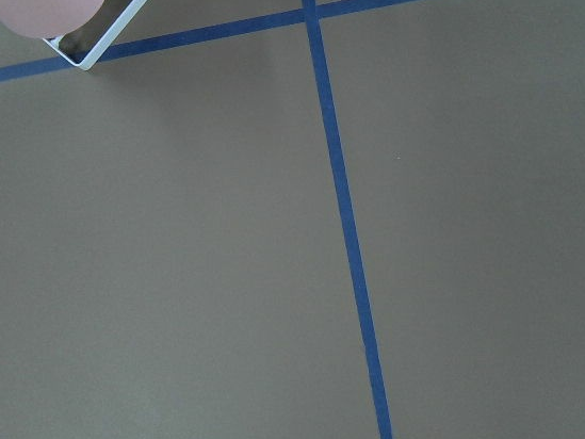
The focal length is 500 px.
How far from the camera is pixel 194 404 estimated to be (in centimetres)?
38.5

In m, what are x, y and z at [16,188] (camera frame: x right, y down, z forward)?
(-0.207, -0.024, 0.370)

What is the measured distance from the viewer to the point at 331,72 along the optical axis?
362 millimetres

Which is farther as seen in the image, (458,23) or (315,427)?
(315,427)

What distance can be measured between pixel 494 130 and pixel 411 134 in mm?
61

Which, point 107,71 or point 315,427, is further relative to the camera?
point 315,427

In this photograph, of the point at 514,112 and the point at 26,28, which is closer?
the point at 26,28

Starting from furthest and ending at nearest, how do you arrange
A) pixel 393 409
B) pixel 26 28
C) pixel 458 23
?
pixel 393 409 > pixel 458 23 > pixel 26 28

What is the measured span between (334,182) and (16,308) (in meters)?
0.260

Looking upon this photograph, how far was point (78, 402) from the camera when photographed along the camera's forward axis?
1.263 ft

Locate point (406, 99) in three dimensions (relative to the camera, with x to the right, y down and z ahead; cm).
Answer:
(8.4, -8.8, 36.3)

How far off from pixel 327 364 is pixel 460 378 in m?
0.103

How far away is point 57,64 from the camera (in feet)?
1.186

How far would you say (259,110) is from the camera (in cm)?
36.4

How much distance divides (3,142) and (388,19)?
298mm

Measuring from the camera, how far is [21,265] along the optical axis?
0.375 metres

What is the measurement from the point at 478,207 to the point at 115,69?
0.287 metres

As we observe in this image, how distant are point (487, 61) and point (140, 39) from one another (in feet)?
0.833

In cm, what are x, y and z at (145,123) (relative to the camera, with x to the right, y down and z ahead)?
(-10.9, -7.1, 36.5)

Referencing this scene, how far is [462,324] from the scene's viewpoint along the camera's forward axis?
0.378 metres

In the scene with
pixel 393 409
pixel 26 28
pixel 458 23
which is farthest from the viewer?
pixel 393 409

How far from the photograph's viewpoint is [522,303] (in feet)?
1.235

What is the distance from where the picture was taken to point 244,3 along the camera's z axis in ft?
1.173
